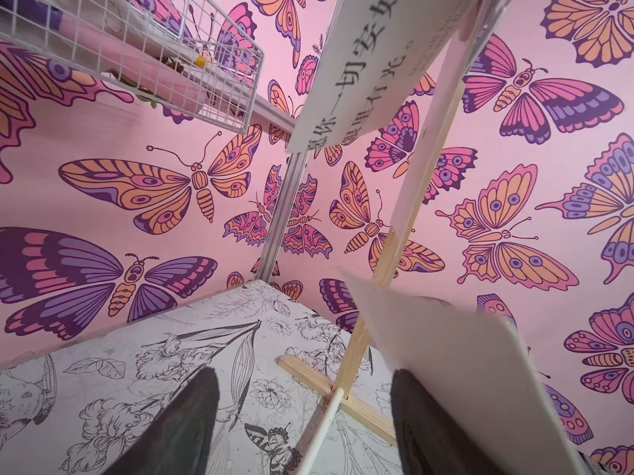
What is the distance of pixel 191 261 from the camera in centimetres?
54.6

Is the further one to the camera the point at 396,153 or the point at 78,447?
the point at 396,153

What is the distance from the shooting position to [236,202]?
608 mm

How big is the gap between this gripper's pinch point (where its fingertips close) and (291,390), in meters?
0.384

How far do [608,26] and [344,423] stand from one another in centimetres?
78.9

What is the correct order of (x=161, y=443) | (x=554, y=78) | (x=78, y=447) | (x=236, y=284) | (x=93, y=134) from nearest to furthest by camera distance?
(x=161, y=443) < (x=78, y=447) < (x=93, y=134) < (x=554, y=78) < (x=236, y=284)

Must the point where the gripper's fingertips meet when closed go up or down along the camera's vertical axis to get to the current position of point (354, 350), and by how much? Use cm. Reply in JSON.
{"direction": "down", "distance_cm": 11.4}

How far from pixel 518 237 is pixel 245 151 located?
59.9 cm

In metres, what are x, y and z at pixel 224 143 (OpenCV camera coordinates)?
(-0.183, -0.175, 0.517)

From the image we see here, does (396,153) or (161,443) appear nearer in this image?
(161,443)

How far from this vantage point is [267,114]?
1.795 feet

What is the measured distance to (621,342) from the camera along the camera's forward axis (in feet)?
1.700

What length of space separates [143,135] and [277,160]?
0.353 meters

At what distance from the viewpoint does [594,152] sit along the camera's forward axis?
51.2cm

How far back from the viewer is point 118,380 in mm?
337

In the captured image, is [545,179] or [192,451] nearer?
[192,451]

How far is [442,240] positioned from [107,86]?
0.655 meters

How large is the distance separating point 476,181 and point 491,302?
0.248 metres

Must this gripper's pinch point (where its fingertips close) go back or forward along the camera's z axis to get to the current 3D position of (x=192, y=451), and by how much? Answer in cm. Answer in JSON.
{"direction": "back", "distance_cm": 1.9}

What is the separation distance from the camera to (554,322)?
0.556 meters

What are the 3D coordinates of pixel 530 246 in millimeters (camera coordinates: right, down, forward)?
(434, 16, 562)

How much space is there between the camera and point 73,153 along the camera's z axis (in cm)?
31.1

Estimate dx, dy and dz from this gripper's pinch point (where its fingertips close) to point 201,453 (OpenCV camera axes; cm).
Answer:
(-3.2, 1.4, -1.4)

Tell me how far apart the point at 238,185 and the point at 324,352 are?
387mm

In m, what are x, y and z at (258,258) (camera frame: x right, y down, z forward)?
(-0.175, 0.056, 0.777)

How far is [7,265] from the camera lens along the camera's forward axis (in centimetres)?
28.8

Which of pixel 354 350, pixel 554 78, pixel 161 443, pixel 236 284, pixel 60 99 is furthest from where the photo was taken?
pixel 236 284
